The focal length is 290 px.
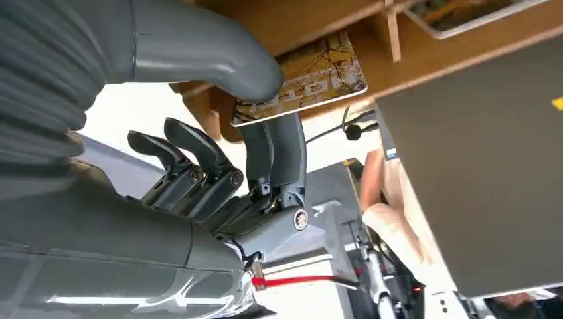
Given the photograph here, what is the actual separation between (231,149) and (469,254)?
0.327 metres

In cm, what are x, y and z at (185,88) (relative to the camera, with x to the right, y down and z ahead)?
(-4.7, -3.6, 14.0)

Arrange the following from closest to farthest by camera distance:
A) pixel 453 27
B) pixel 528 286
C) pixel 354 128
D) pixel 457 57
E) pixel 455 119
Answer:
pixel 453 27, pixel 457 57, pixel 528 286, pixel 455 119, pixel 354 128

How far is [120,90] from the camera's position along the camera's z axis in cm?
28.6

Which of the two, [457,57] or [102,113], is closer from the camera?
[457,57]

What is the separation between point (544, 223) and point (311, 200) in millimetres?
3157

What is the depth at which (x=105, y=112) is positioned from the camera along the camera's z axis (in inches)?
12.22

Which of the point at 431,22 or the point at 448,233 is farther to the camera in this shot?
the point at 448,233

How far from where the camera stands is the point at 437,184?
273 millimetres

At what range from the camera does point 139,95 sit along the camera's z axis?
299 millimetres

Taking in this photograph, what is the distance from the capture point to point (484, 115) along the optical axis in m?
0.292

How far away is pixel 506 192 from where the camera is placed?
244 millimetres

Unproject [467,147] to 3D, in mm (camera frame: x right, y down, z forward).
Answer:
(183, -14, 282)

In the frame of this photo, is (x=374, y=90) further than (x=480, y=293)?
No

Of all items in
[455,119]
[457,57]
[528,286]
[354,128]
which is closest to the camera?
[457,57]

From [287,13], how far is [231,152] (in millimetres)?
323

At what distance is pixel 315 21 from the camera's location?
13.1 cm

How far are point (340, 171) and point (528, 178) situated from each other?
2528 mm

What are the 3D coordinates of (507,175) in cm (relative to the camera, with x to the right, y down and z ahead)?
(20.0, 1.2, 25.2)

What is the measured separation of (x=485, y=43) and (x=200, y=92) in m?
0.139

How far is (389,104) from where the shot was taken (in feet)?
1.164

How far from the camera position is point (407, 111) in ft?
1.103

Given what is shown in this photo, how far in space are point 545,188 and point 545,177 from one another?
10 millimetres
